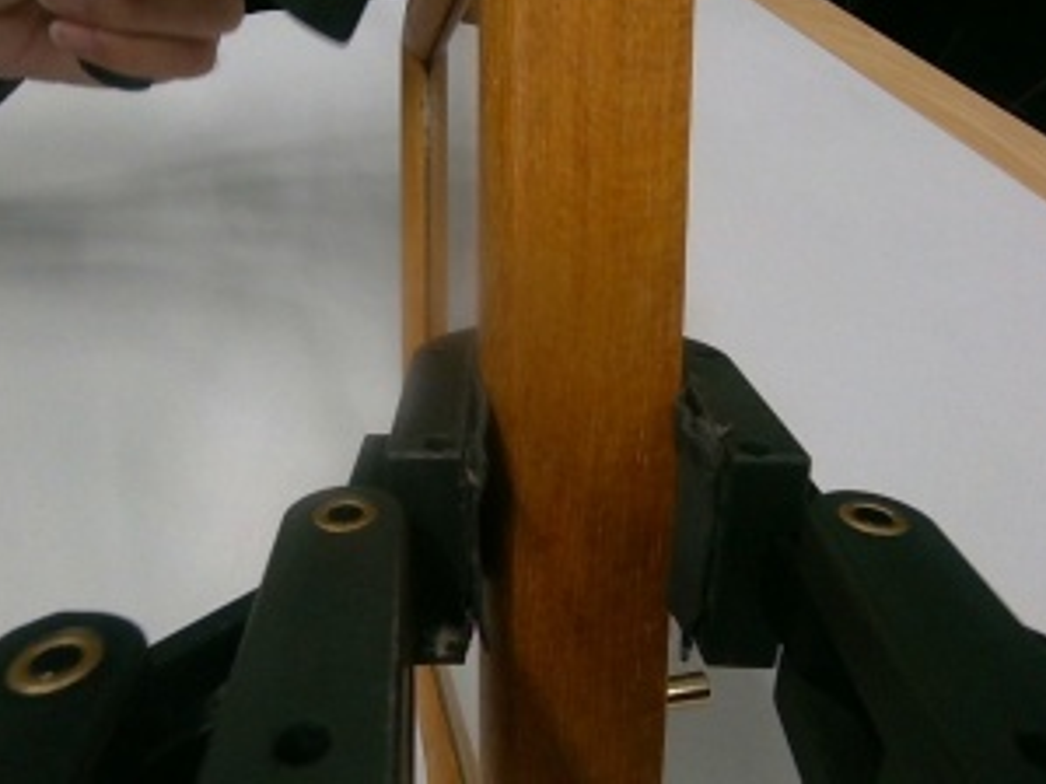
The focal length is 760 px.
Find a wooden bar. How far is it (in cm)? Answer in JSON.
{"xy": [585, 5], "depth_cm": 7.5}
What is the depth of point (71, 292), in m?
0.303
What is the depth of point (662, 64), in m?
0.076
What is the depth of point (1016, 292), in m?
0.320
